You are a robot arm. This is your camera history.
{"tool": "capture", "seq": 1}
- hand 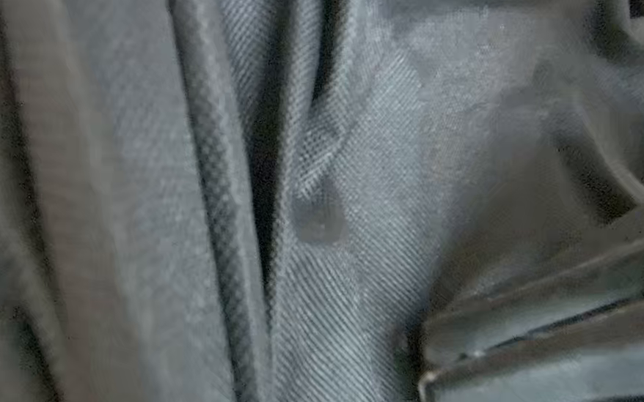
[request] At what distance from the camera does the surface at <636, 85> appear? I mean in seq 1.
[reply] 19.1 cm.
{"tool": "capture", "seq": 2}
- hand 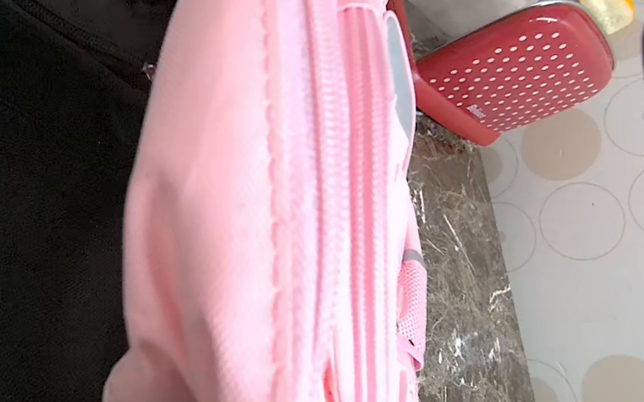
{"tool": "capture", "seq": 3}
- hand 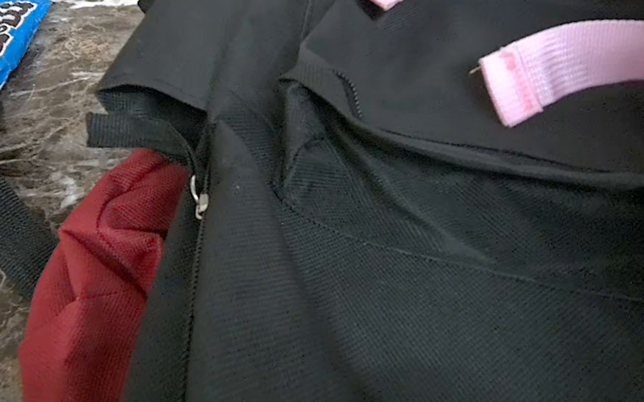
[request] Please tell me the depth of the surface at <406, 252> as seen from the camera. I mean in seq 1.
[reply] 11.7 cm.
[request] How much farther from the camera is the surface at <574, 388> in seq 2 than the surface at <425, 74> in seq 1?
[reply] 63.4 cm.
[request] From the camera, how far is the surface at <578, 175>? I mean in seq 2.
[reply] 78.1 cm.
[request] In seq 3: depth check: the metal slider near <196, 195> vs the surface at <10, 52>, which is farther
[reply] The surface at <10, 52>.
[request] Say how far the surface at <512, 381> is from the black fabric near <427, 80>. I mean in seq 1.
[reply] 6.4 cm.
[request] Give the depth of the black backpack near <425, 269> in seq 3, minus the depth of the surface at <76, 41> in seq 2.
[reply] -4.5 cm.
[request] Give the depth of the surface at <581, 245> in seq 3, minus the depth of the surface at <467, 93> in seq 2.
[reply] -45.0 cm.
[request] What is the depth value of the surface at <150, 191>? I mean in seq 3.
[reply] 17.1 cm.
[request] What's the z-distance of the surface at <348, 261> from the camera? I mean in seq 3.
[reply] 14.7 cm.
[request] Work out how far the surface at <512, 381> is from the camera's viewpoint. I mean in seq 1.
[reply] 11.2 cm.
